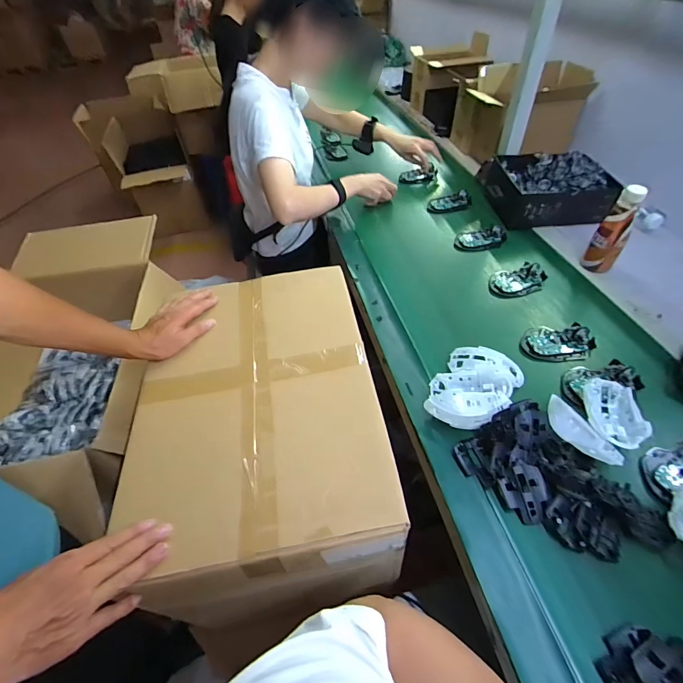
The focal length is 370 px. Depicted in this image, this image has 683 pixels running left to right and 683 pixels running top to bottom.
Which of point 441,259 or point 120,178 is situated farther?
point 120,178

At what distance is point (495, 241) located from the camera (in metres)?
0.850

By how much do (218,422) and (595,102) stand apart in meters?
1.242

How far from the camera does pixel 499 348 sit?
25.54 inches

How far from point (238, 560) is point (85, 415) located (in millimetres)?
624

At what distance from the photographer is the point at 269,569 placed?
0.437 m

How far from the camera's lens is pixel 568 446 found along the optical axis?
49.3 centimetres

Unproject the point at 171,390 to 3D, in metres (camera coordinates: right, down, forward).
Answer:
(-0.258, 0.075, 0.563)

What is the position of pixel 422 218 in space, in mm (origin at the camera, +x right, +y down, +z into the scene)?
(208, -315, 951)

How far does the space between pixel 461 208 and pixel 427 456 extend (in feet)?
2.366

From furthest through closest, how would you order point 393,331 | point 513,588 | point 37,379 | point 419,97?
point 419,97 > point 37,379 > point 393,331 > point 513,588

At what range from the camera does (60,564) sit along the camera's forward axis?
369 mm

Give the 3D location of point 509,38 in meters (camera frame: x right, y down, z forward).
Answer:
(0.616, -1.111, 1.359)

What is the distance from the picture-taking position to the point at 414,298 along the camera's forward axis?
2.531 ft

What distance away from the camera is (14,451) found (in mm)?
744

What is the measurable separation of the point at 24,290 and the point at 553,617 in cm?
73.0

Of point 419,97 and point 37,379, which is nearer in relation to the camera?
point 37,379

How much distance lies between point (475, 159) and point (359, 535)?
1090 mm

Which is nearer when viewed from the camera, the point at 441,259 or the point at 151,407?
the point at 151,407

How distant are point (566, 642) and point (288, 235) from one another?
1.008m

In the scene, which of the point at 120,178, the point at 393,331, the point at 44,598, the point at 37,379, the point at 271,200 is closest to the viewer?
the point at 44,598

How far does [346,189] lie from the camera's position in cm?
90.5

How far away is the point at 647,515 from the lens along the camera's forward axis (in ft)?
1.418
